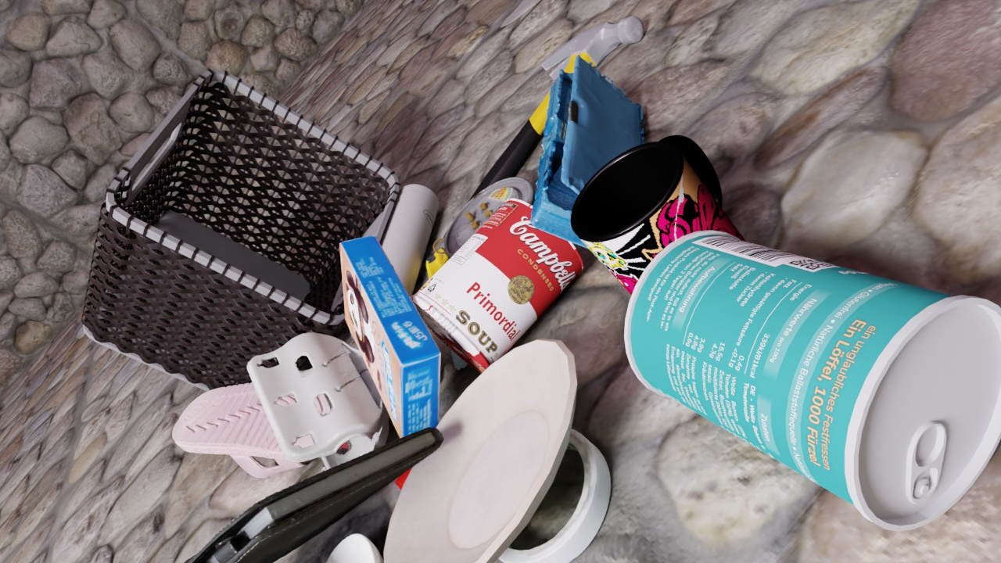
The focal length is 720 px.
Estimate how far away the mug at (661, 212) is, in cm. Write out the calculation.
Opposite edges: (579, 238), (715, 169)
Physical span across the line of sight ≈ 10.2 cm
Span in the image = √((715 − 579)² + (238 − 169)²) = 153 px
Distance = focal length × physical span ÷ span in the image = 720 × 10.2 ÷ 153 = 48.0 cm
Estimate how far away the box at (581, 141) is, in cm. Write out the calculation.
Opposite edges: (614, 84), (534, 226)
Physical span across the line of sight ≈ 13.7 cm
Span in the image = √((614 − 534)² + (226 − 84)²) = 163 px
Distance = focal length × physical span ÷ span in the image = 720 × 13.7 ÷ 163 = 60.5 cm
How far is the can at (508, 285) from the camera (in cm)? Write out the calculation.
Opposite edges: (563, 239), (453, 352)
Physical span across the line of sight ≈ 12.8 cm
Span in the image = √((563 − 453)² + (352 − 239)²) = 158 px
Distance = focal length × physical span ÷ span in the image = 720 × 12.8 ÷ 158 = 58.3 cm
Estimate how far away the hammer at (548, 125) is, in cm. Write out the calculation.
Opposite edges: (640, 19), (533, 222)
Physical span across the line of sight ≈ 26.1 cm
Span in the image = √((640 − 533)² + (222 − 19)²) = 229 px
Distance = focal length × physical span ÷ span in the image = 720 × 26.1 ÷ 229 = 82.1 cm
